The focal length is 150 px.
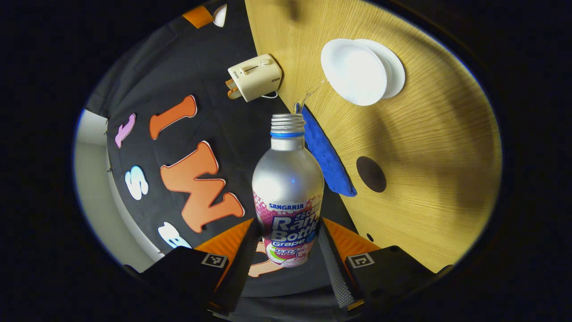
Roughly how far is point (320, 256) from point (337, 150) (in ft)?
1.60

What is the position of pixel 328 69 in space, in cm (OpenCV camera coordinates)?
(4.8, -12.0, 12.3)

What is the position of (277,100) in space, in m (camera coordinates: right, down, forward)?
(-0.031, -0.293, 0.538)

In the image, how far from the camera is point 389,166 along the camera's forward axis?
0.633ft

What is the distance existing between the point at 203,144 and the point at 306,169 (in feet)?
1.65

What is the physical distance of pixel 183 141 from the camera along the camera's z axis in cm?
46.9

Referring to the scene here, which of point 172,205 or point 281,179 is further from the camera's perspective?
point 172,205

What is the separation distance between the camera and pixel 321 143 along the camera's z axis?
37.9 cm

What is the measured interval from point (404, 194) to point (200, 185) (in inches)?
23.56

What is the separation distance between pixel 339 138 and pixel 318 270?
61.4 centimetres

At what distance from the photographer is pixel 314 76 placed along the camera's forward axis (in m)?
0.25

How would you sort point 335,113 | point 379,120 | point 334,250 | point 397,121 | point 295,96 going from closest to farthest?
point 334,250, point 397,121, point 379,120, point 335,113, point 295,96

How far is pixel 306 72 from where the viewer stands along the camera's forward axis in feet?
0.86

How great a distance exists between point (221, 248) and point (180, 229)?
0.66m

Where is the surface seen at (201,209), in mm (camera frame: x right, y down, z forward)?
(-328, 204, 462)

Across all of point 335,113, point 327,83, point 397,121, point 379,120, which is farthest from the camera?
point 335,113

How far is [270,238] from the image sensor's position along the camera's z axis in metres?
0.11

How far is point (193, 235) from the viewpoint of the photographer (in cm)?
47.0

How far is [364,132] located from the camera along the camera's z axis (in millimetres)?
213

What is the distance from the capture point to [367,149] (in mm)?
230

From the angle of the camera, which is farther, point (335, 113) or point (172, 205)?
point (172, 205)

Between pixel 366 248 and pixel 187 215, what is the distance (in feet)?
2.08

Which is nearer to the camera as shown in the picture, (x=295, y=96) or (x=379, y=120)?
(x=379, y=120)
